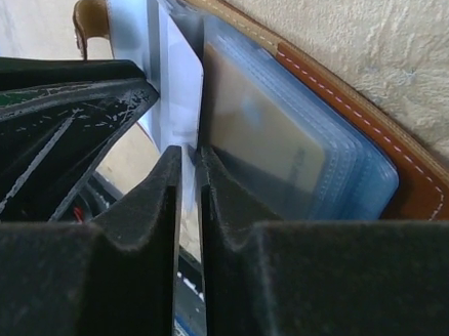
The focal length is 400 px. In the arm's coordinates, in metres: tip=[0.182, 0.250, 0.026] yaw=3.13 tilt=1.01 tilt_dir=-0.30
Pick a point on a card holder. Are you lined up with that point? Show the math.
Card holder: at (430, 193)
Where the gripper would land if lowered straight down: (190, 153)
Offset right in the picture: about 0.074 m
Offset up in the picture: about 0.041 m, ignoring height (the point only appears below the landing spot because of the viewpoint)
Picture right, in the arm's axes = (cos(yaw), sin(yaw)) = (cos(3.13), sin(3.13)) = (-1.000, 0.012)
Picture up, in the arm's axes = (-sin(yaw), cos(yaw)) = (-0.012, -1.000)
Move = offset right * picture right + offset up * picture up = 0.074 * (-1.000, 0.012) + 0.041 * (-0.012, -1.000) = (-0.074, -0.040) m
Target = tip + move = (0.182, 0.250) + (-0.074, -0.040) = (0.108, 0.210) m
Length of the move = sqrt((-0.074)^2 + (-0.040)^2) = 0.084 m
Lined up (within 0.02 m)? 0.084 >= 0.02, so no
